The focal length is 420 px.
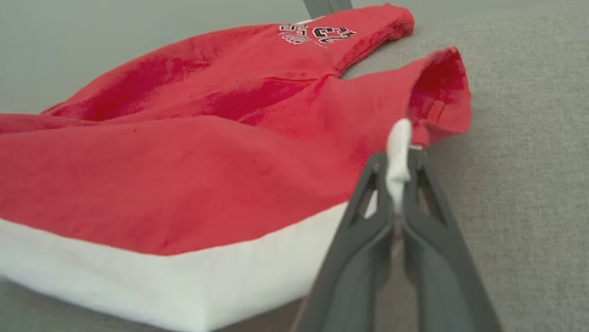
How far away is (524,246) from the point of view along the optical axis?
159mm

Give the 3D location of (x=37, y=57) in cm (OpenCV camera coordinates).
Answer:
(-52.4, -22.8, 96.2)

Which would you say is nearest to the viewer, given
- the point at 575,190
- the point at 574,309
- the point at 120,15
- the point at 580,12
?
the point at 574,309

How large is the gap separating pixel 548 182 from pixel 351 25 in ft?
0.684

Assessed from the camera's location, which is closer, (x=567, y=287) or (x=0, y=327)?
(x=567, y=287)

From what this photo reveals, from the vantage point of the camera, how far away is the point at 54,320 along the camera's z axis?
0.243 meters

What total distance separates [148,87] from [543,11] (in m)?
0.304

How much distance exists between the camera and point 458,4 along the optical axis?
1.914ft

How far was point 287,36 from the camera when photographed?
347mm

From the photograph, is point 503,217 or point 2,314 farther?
point 2,314

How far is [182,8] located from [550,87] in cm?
67.7

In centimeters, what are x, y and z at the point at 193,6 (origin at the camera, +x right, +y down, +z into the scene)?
(-17.1, -27.2, 74.2)

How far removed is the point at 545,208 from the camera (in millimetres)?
165

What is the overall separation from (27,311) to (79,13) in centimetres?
72.2

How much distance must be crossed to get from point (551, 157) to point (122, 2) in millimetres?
789

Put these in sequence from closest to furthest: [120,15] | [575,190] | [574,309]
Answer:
[574,309] < [575,190] < [120,15]

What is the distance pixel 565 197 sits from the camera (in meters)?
0.164

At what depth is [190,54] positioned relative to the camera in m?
0.360

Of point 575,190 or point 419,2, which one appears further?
point 419,2

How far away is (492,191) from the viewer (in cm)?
18.1

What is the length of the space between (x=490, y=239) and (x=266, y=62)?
0.221m

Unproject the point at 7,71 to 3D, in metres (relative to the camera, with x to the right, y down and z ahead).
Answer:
(-0.620, -0.209, 1.028)

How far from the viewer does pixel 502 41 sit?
260mm
